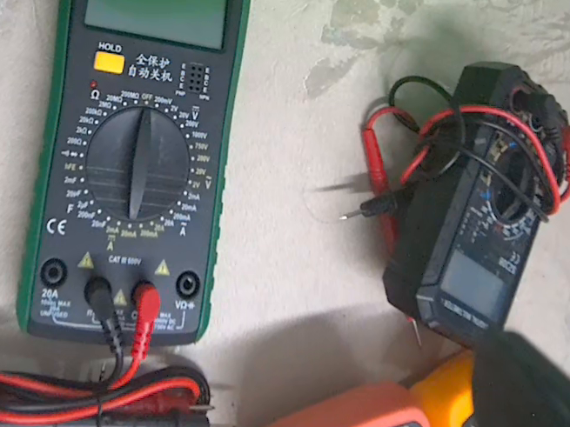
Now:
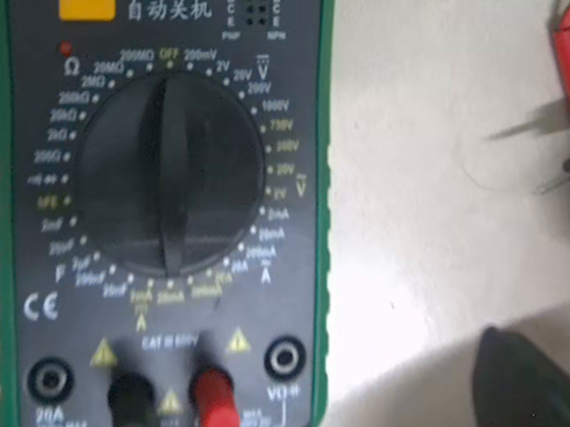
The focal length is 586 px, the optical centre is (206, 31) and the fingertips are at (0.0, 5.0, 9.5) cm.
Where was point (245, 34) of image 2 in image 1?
[188, 93]
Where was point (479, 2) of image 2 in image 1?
[321, 106]
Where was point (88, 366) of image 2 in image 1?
[76, 267]
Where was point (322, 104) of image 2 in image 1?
[224, 139]
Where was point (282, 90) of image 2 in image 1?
[203, 127]
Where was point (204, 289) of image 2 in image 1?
[148, 232]
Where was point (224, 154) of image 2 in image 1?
[169, 157]
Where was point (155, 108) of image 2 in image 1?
[135, 125]
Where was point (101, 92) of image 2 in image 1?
[108, 111]
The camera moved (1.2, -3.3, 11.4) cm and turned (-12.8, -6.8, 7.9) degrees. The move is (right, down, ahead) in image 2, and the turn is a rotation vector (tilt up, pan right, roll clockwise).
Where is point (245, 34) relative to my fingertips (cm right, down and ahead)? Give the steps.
In image 1: (188, 93)
Lens distortion: small, but non-square pixels can throw off triangulation
Estimated depth ≈ 13.5 cm
Right of the camera = (x − centre x) × depth / focal length = (245 − 206) × 13.5 / 586 = 0.9 cm
Down from the camera = (y − centre y) × depth / focal length = (34 − 31) × 13.5 / 586 = 0.1 cm
Offset = (right, down, depth) − fingertips = (0.9, 0.1, 13.5) − (0.0, 5.0, 9.5) = (0.9, -4.9, 4.0) cm
Between the fingers? no
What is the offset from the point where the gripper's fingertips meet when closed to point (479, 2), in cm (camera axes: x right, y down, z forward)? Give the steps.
In image 1: (321, 106)
Lens distortion: small
Corrected for the turn = (321, 106) rotated by (12.8, 6.8, -7.9) degrees = (396, -47)
Shift in x = 396 − 479 = -83 px
Pixels from centre = 396 − 206 = 190 px
Depth = (focal length × move right − pixels from centre × move ahead) / shift = (586 × 1.2 − 190 × 11.4) / (-83) = (703.2 − 2166) / (-83) = -1462.8 / (-83) = 17.6 cm
Right of the camera = (x − centre x) × depth / focal length = (479 − 206) × 17.6 / 586 = 8.2 cm
Down from the camera = (y − centre y) × depth / focal length = (2 − 31) × 17.6 / 586 = -0.9 cm
Offset = (right, down, depth) − fingertips = (8.2, -0.9, 17.6) − (0.0, 5.0, 9.5) = (8.2, -5.9, 8.1) cm
Between the fingers? no
